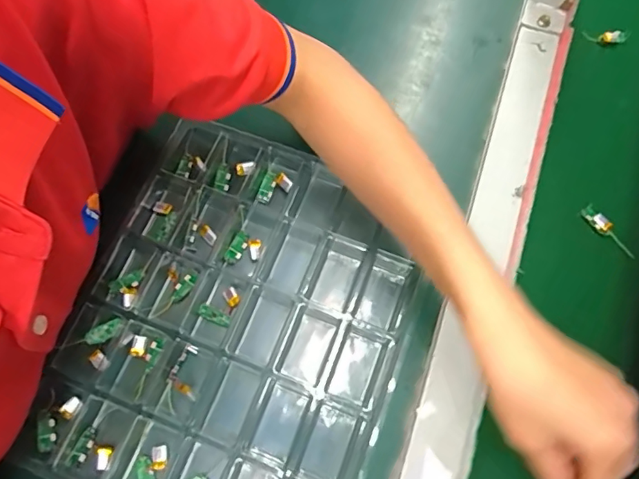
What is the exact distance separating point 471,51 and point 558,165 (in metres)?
0.179

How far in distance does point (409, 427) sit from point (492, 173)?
224mm

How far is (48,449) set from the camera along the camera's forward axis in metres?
0.359

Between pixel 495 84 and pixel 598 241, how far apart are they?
9.27 inches

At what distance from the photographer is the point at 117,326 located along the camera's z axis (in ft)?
1.262

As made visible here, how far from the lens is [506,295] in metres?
0.304

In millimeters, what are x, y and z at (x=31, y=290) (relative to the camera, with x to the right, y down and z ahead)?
(-141, 25, 246)

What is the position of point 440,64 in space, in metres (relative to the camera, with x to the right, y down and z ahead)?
(0.116, -0.168, 0.488)

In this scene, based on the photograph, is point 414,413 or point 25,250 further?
point 414,413

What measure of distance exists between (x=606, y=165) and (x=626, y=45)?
0.401 ft

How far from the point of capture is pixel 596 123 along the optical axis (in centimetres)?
54.0

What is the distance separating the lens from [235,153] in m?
0.442

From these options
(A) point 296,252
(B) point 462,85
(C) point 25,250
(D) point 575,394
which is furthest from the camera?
(B) point 462,85

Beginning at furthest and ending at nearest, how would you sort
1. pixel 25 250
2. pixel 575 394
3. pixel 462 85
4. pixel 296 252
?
pixel 462 85 → pixel 296 252 → pixel 575 394 → pixel 25 250

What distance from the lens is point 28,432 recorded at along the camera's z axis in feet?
1.163

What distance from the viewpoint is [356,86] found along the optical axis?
1.155 ft

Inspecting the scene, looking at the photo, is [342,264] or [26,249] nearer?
[26,249]

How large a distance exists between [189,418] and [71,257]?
145 millimetres

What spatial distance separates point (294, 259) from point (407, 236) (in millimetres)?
116

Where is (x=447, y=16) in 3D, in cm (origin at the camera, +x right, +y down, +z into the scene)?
(12.4, -21.7, 49.5)

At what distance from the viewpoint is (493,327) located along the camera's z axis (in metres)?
0.300

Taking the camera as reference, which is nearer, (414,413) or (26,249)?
(26,249)

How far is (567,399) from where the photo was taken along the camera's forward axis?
0.283 m
